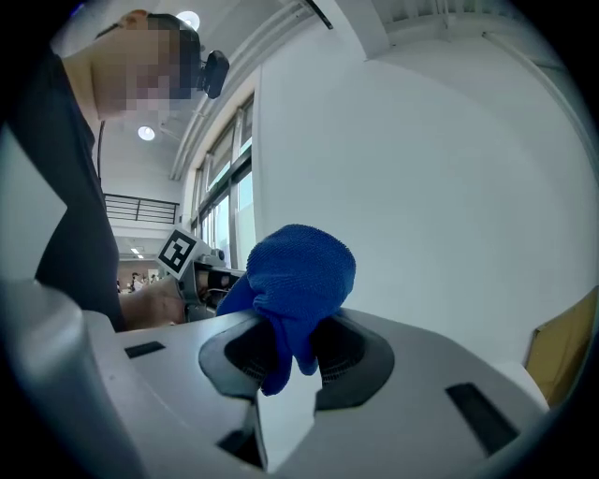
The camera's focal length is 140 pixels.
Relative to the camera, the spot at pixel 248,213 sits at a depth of 167.1 cm.
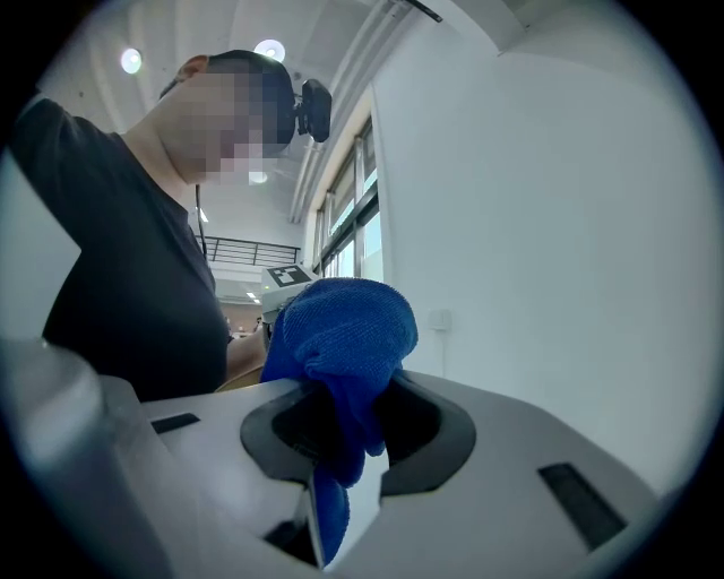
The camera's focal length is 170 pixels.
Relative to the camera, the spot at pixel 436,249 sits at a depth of 70.7 cm.
